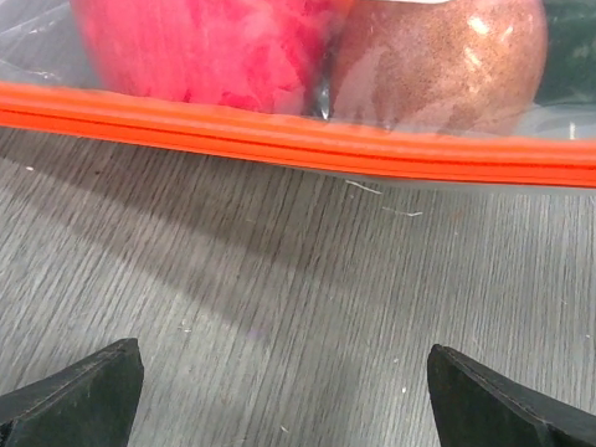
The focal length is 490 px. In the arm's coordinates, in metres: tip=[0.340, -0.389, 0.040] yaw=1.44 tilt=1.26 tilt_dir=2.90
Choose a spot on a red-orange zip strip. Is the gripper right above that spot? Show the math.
Red-orange zip strip: pixel (297, 142)
Spot straight below the gripper: (263, 365)
Offset right in the image: about -0.014 m (as if seen from straight overhead; perspective puts the point's pixel right of the landing spot)
Offset up in the image: about 0.039 m
Image right, in the arm's axes = (cos(yaw), sin(yaw)) = (cos(1.44), sin(1.44)) = (0.130, 0.991)
Image up, in the arm's axes = (-sin(yaw), cos(yaw)) = (-0.991, 0.130)
Move = offset right * image right + offset up * image up = -0.014 * (0.130, 0.991) + 0.039 * (-0.991, 0.130) = (-0.040, -0.009) m
New position = tip + move = (0.340, -0.389) + (-0.040, -0.009) = (0.300, -0.398) m
Length of the move = sqrt((-0.040)^2 + (-0.009)^2) = 0.041 m
Lined up (within 0.02 m)? 0.041 >= 0.02, so no
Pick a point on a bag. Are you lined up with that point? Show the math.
Bag: pixel (507, 90)
Spot straight below the gripper: (263, 365)
Offset right in the image: about 0.031 m
Offset up in the image: about 0.050 m
Image right, in the arm's axes = (cos(yaw), sin(yaw)) = (cos(1.44), sin(1.44)) = (0.130, 0.991)
Image up, in the arm's axes = (-sin(yaw), cos(yaw)) = (-0.991, 0.130)
Move = offset right * image right + offset up * image up = 0.031 * (0.130, 0.991) + 0.050 * (-0.991, 0.130) = (-0.046, 0.037) m
New position = tip + move = (0.340, -0.389) + (-0.046, 0.037) = (0.294, -0.352) m
Length of the move = sqrt((-0.046)^2 + 0.037^2) = 0.059 m
Lined up (within 0.02 m)? 0.059 >= 0.02, so no
